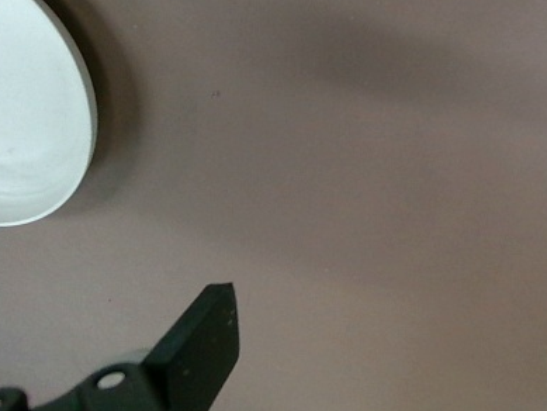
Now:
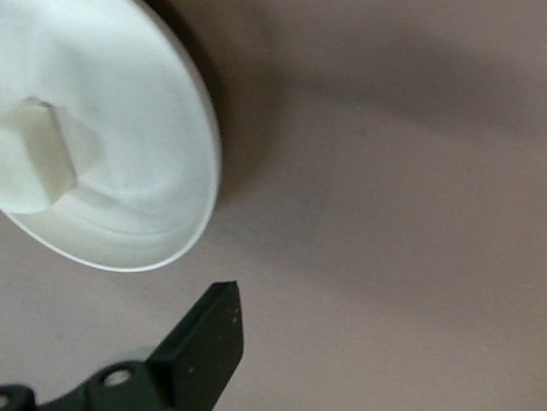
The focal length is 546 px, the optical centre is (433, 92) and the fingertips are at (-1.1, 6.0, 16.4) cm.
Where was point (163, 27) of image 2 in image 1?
[44, 8]
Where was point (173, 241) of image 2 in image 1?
[50, 198]
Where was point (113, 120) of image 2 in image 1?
out of view
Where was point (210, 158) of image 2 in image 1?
[86, 121]
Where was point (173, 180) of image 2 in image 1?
[53, 144]
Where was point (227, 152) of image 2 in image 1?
[102, 115]
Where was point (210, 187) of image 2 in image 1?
[86, 148]
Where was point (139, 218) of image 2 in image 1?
[21, 180]
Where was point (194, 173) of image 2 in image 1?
[72, 136]
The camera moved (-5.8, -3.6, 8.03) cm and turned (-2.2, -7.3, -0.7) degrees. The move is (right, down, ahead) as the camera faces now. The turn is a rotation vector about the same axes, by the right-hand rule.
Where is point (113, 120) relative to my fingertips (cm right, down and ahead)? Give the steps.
Match in image 1: out of view, so can't triangulate
Depth ≈ 32.9 cm
Right of the camera ≈ -19.5 cm
Down from the camera ≈ 1.7 cm
Offset = (right, down, depth) - fingertips = (-19.5, 1.7, 32.9) - (-1.1, 6.0, 16.4) = (-18.4, -4.3, 16.5) cm
Would closing now pinch that exact spot? no
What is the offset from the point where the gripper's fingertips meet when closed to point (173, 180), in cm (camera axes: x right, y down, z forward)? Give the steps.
Match in image 1: (53, 144)
Lens distortion: small
Without the rotation = (53, 144) rotated by (2.2, 7.3, 0.7) degrees = (149, 116)
Parallax in y = 116 - 180 = -64 px
Pixels from centre = 116 - 92 = 24 px
Depth = (focal length × move down - pixels from centre × move ahead) / parallax = (546 × (-3.6) - 24 × 8.03) / (-64) = (-1965.6 - 192.72) / (-64) = -2158.32 / (-64) = 33.7 cm
Right of the camera = (x - centre x) × depth / focal length = (173 - 433) × 33.7 / 546 = -16.0 cm
Down from the camera = (y - centre y) × depth / focal length = (180 - 92) × 33.7 / 546 = 5.4 cm
Offset = (right, down, depth) - fingertips = (-16.0, 5.4, 33.7) - (-1.1, 6.0, 16.4) = (-14.9, -0.6, 17.3) cm
Would closing now pinch that exact spot? no
